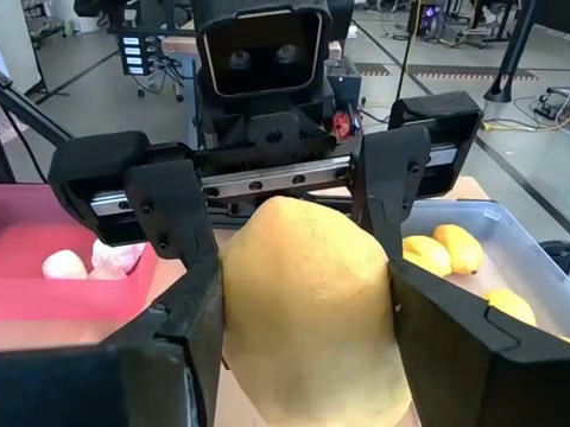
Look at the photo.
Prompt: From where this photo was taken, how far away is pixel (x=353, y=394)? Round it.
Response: approx. 0.09 m

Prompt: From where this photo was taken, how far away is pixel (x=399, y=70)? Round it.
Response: approx. 4.09 m

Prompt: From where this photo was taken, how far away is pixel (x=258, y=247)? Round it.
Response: approx. 0.10 m

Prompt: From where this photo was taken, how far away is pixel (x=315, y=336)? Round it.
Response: approx. 0.09 m

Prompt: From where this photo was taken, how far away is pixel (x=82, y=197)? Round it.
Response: approx. 0.16 m

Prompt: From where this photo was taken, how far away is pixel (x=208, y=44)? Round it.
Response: approx. 0.14 m

